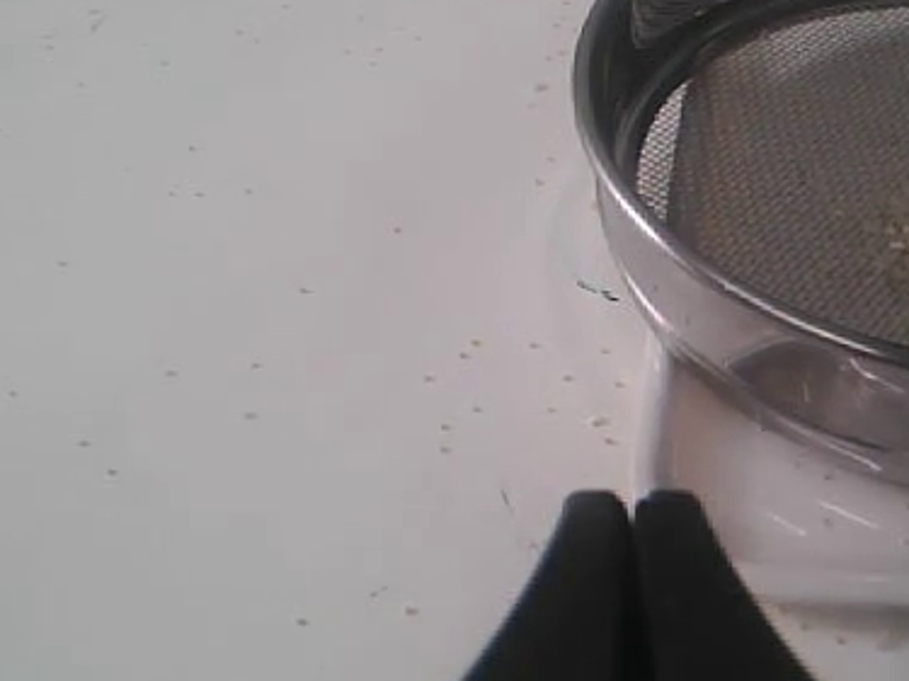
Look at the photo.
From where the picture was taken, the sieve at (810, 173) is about 35 centimetres away.
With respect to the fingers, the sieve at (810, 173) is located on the right.
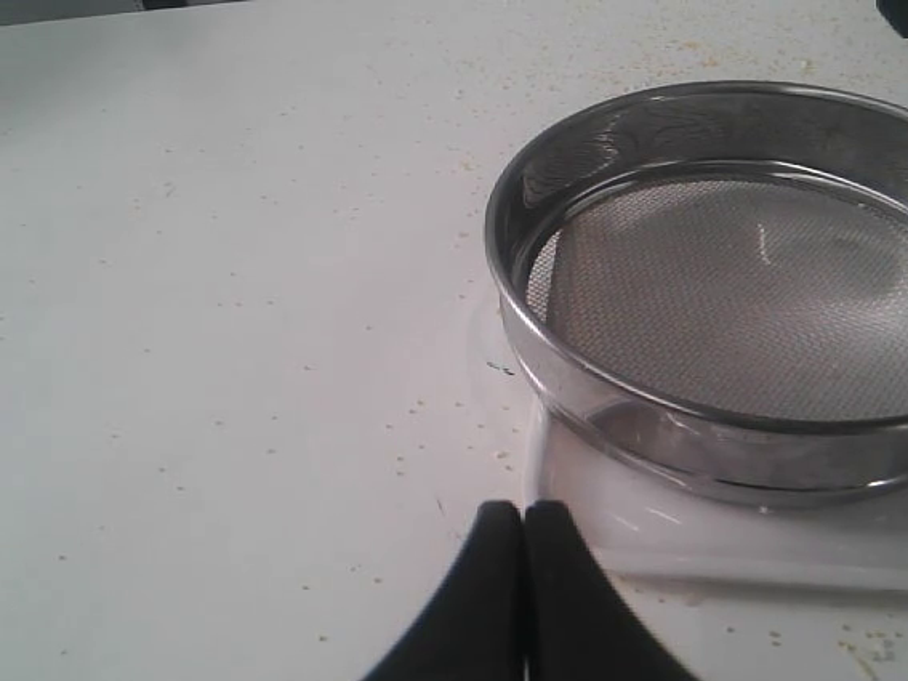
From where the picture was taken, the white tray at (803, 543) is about 26 centimetres away.
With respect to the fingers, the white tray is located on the right.
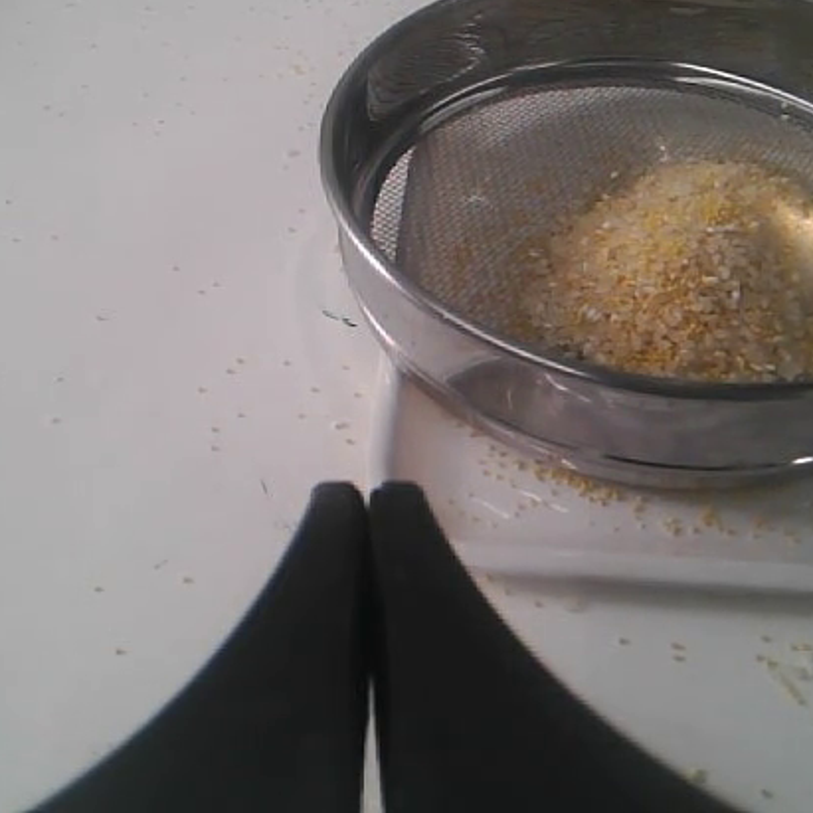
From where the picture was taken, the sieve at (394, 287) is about 26 centimetres away.
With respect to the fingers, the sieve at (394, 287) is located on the right.
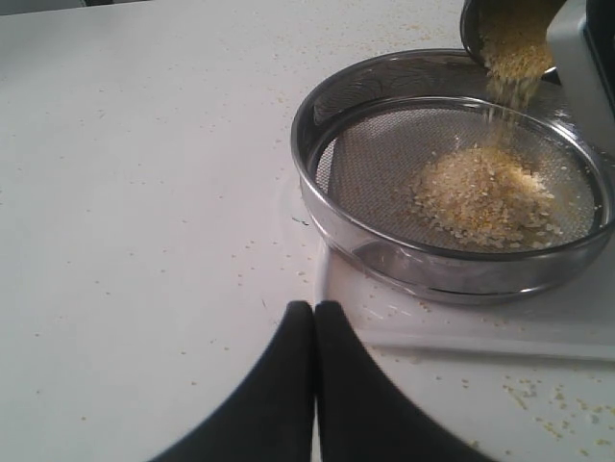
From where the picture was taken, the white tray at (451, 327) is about 26 centimetres away.
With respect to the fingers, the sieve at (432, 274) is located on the right.
